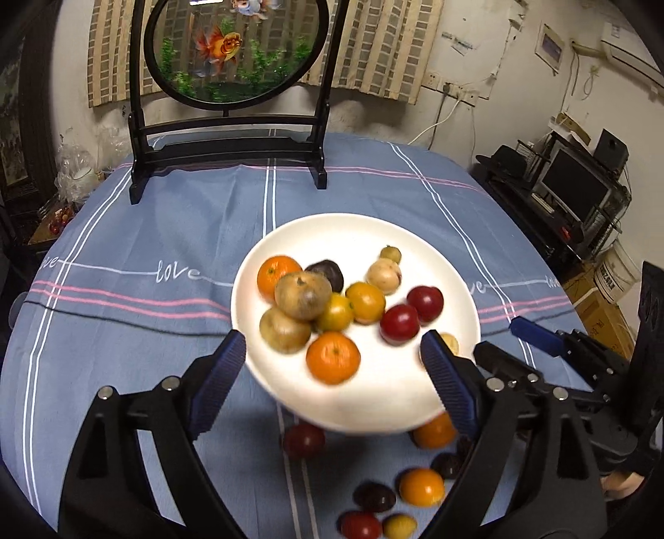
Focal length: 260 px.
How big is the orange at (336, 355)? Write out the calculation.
Physical span ≈ 4.3 cm
Endpoints: (312, 376), (353, 341)
Span in the image = √((353 − 312)² + (376 − 341)²) = 54 px
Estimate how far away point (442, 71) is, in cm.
84.7
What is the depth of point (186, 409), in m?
0.061
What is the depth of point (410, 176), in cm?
49.6
